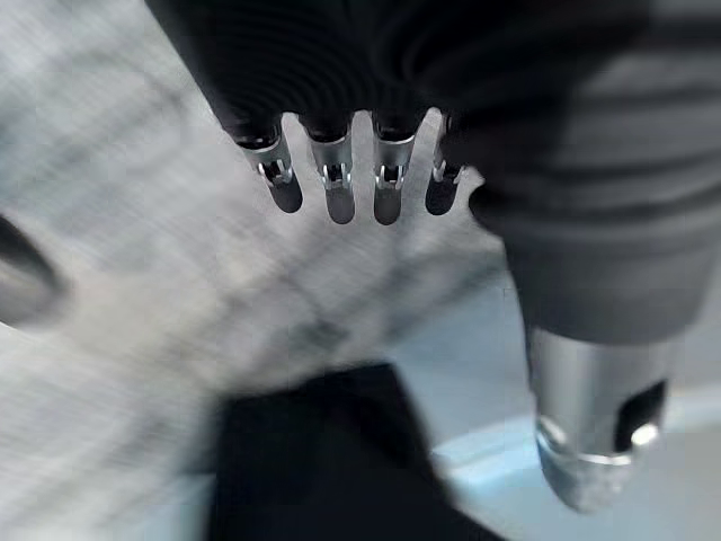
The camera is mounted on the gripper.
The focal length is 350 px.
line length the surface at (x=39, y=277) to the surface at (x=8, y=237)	3.4 cm
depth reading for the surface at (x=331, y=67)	6.1 cm
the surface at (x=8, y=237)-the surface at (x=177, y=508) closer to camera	the surface at (x=8, y=237)
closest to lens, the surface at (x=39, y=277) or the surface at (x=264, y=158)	the surface at (x=264, y=158)
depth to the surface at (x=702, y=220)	4.6 cm
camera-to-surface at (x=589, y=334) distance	6.5 cm
